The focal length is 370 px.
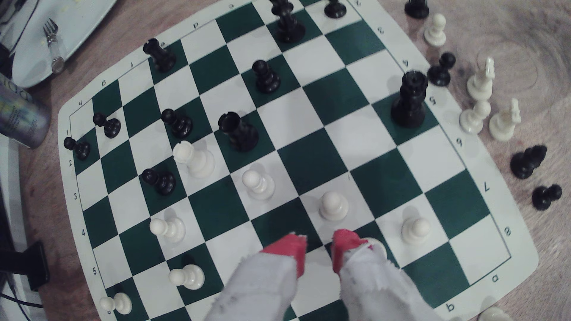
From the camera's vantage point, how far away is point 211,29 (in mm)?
280

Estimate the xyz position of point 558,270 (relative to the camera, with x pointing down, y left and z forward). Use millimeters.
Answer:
(77, -194, 194)

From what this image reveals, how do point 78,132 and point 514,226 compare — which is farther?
point 78,132

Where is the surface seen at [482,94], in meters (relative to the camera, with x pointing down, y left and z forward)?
(-0.052, -0.130, 0.227)

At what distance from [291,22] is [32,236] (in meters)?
0.321

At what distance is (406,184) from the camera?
0.745ft

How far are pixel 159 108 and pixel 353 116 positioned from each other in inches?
5.87

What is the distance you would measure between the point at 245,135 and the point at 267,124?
0.074 ft

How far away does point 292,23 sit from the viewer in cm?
25.1

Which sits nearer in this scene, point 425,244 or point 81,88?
point 425,244

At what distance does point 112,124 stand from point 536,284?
0.354 m

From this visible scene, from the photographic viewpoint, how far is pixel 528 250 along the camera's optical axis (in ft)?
0.665

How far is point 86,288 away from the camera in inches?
9.64

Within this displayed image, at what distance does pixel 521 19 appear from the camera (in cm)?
24.4

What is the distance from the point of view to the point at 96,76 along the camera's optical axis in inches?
11.47

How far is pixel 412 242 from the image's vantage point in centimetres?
21.4

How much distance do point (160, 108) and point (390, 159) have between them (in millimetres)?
177

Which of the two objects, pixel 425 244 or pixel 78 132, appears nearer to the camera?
pixel 425 244

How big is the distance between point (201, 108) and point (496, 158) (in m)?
0.216

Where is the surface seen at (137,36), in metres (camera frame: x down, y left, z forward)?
(-0.125, 0.155, 0.296)

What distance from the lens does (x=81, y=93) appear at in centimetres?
29.0
